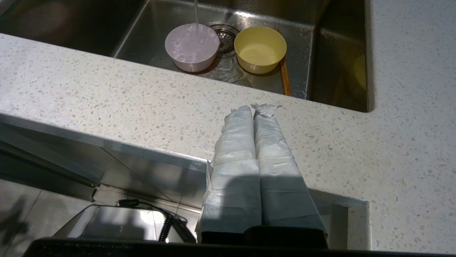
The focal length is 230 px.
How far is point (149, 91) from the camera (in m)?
0.244
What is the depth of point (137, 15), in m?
0.617
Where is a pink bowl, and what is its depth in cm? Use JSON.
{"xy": [192, 46], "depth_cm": 52.7}
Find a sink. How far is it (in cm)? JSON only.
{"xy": [149, 29], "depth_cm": 60.1}
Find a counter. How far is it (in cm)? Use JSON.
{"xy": [107, 92], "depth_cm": 24.2}
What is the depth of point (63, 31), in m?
0.423
